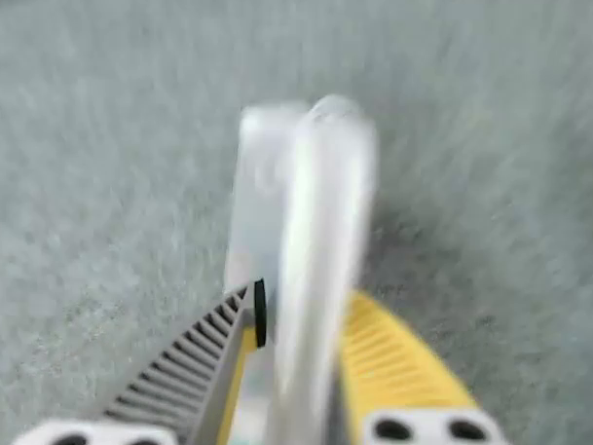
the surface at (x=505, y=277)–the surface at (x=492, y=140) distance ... 9 cm.
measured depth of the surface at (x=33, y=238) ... 28 cm.
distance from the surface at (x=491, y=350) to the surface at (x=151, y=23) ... 32 cm.
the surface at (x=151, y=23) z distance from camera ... 32 cm.
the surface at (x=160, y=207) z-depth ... 28 cm.
